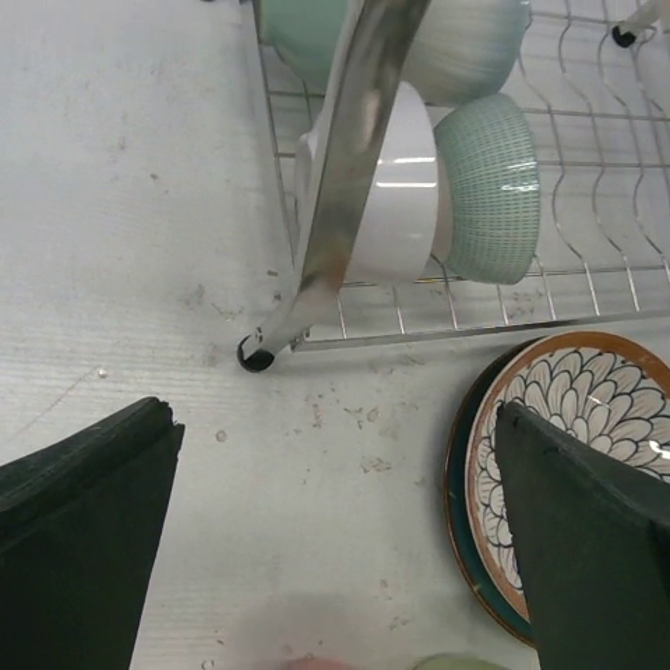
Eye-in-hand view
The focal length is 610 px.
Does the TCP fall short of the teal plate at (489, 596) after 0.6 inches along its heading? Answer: yes
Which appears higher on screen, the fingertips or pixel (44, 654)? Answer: The fingertips.
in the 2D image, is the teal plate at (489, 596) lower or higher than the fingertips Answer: Lower.
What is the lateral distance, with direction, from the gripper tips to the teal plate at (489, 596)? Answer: 3.5 inches right.
